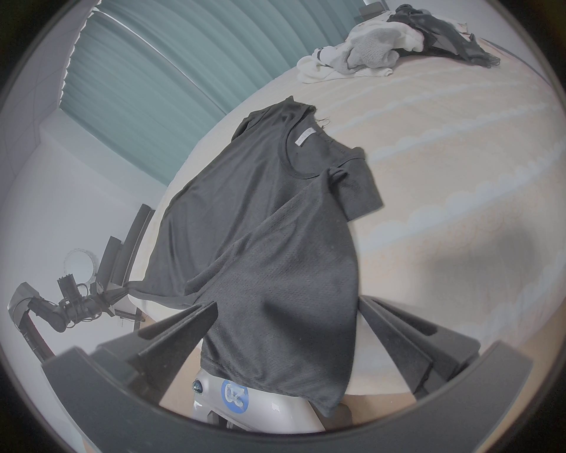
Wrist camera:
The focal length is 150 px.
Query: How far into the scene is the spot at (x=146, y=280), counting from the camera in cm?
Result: 34.4
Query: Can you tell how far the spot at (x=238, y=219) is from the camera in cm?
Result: 19.2
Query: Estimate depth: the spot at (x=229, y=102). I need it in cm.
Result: 123.6
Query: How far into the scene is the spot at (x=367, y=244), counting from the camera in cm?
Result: 9.6
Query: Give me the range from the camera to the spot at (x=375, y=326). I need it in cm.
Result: 6.5
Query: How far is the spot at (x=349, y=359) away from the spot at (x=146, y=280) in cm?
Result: 52.6
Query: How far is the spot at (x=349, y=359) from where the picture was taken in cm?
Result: 6.9
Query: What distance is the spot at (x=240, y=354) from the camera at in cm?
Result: 10.1
